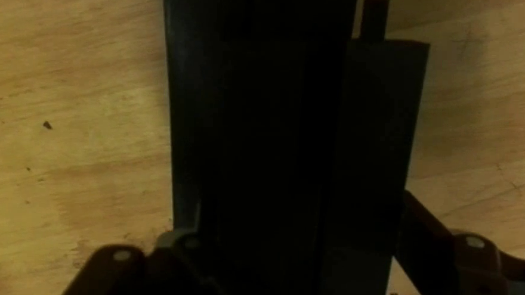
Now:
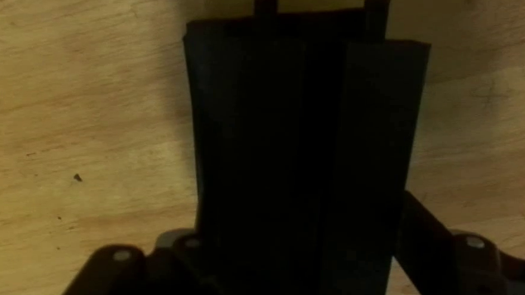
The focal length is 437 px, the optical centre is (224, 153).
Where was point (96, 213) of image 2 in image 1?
[66, 164]
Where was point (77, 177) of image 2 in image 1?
[46, 124]
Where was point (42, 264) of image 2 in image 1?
[9, 219]
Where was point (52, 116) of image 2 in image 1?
[20, 58]
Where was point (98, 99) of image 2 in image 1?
[68, 40]
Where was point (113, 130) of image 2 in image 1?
[84, 73]
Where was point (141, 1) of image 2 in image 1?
out of view
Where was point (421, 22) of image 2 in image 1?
out of view
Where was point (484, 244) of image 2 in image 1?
on the gripper
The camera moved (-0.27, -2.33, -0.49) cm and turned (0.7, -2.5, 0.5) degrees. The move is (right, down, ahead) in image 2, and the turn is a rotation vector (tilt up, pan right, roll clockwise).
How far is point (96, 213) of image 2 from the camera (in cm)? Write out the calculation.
In image 1: (66, 164)
Lens distortion: small
With the camera's turn undone = (66, 164) rotated by (-0.7, 2.5, -0.5) degrees = (87, 170)
Shift in y = 170 − 213 = -43 px
Pixels from centre = 170 − 153 = 17 px
Depth = (focal length × move down − pixels from centre × move ahead) / shift = (437 × (-2.33) − 17 × (-0.49)) / (-43) = (-1018.21 − (-8.33)) / (-43) = -1009.88 / (-43) = 23.5 cm
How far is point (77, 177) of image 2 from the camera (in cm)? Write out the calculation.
In image 1: (46, 124)
Lens distortion: small
With the camera's turn undone = (46, 124) rotated by (-0.7, 2.5, -0.5) degrees = (68, 131)
Shift in y = 131 − 177 = -46 px
Pixels from centre = 131 − 153 = -22 px
Depth = (focal length × move down − pixels from centre × move ahead) / shift = (437 × (-2.33) − (-22) × (-0.49)) / (-46) = (-1018.21 − 10.78) / (-46) = -1028.99 / (-46) = 22.4 cm
